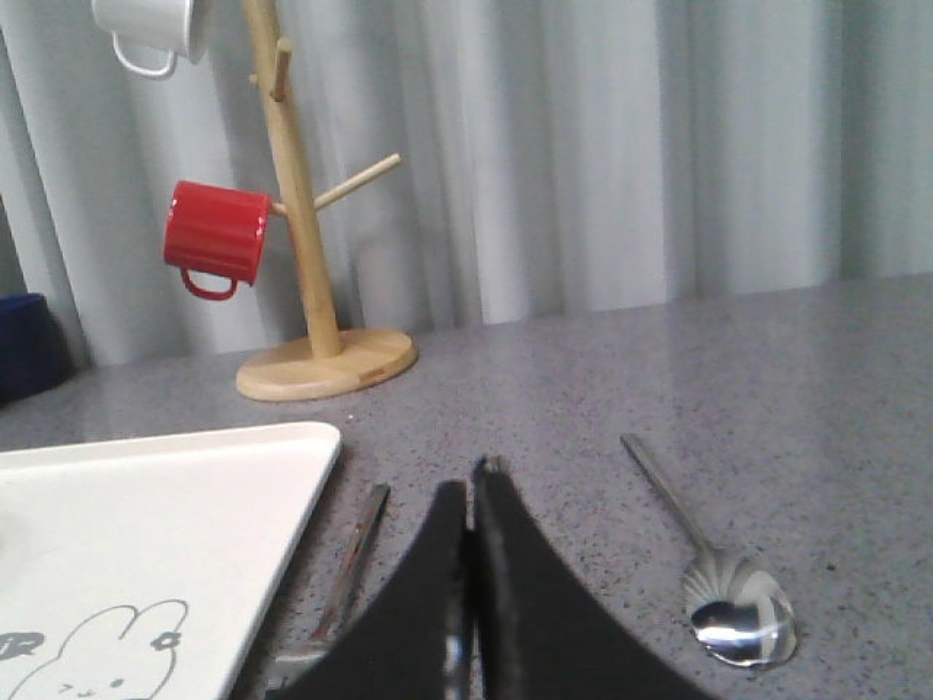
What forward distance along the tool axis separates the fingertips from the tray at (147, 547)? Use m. The tray at (147, 547) is 0.199 m ahead.
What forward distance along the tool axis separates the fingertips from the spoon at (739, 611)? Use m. The spoon at (739, 611) is 0.110 m ahead.
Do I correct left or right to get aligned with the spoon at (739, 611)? right
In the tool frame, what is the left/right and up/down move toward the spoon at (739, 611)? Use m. Aligning the claw with the spoon at (739, 611) in gripper coordinates takes 0.095 m to the right and 0.113 m down.
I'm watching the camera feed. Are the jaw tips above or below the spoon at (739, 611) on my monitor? In the image, the jaw tips are above the spoon at (739, 611).
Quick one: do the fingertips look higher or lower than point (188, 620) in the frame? The fingertips are higher in the frame.
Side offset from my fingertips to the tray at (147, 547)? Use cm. For the tray at (147, 547): 16.0 cm to the left.
